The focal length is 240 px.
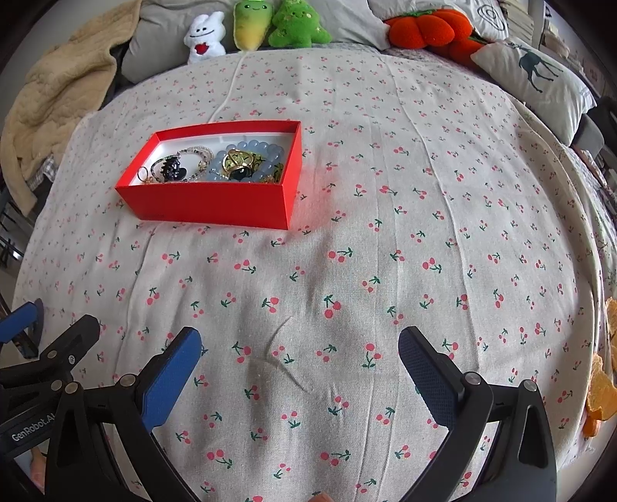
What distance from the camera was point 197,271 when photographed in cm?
19.4

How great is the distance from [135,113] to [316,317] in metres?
0.562

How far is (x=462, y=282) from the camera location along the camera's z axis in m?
0.168

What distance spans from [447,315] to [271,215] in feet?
0.540

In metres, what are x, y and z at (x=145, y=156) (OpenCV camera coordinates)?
(-0.180, -0.120, 0.210)

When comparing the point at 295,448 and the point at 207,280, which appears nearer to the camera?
the point at 295,448

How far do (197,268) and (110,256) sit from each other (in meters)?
0.124

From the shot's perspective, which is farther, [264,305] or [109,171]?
[109,171]

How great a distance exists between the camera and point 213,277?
0.191m

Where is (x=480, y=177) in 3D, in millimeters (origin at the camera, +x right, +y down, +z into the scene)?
(223, -104, 221)

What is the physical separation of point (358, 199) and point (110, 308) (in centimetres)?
26.9

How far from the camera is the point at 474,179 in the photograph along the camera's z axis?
0.220m

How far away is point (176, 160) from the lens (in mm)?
195

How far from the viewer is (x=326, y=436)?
4.71 inches

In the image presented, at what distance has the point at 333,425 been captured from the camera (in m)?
0.123

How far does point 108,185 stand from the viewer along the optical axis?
260 millimetres

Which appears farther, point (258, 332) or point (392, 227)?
point (392, 227)

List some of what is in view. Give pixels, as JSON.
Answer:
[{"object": "deer pillow", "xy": [536, 77]}, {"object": "beige blanket", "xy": [53, 100]}, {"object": "orange plush", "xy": [424, 27]}, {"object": "blue bracelet", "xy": [269, 154]}]
